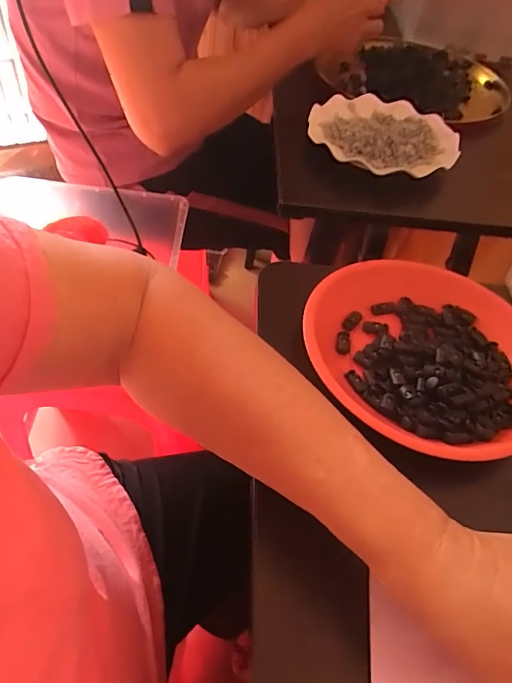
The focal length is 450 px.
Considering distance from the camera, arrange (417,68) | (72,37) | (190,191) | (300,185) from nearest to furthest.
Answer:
1. (300,185)
2. (72,37)
3. (417,68)
4. (190,191)

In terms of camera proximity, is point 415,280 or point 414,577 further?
point 415,280

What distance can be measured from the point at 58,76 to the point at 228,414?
675mm

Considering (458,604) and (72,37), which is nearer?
(458,604)

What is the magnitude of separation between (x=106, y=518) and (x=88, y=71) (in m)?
0.637

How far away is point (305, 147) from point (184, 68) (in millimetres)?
172

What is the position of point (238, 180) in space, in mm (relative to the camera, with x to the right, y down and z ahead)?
(-36, -290, 850)

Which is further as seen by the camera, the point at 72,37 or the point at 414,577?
the point at 72,37

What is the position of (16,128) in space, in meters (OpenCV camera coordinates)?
(-0.829, -0.727, 1.533)

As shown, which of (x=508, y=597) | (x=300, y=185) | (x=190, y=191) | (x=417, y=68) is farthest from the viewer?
(x=190, y=191)

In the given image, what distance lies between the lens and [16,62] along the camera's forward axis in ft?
4.610

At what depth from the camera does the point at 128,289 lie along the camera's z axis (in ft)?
0.840

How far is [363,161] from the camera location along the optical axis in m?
0.561

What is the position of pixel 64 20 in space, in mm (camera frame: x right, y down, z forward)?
(-264, -432, 627)

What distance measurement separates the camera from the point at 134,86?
0.586 meters

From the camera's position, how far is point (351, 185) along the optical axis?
1.826 feet

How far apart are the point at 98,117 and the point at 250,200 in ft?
0.967

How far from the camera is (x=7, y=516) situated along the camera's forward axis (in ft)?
0.554

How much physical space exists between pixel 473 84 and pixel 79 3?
0.598 meters

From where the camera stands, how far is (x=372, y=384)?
1.166 feet

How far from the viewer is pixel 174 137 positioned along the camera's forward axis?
0.602 meters

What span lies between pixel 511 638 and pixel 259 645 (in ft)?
0.432

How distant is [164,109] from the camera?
1.897ft
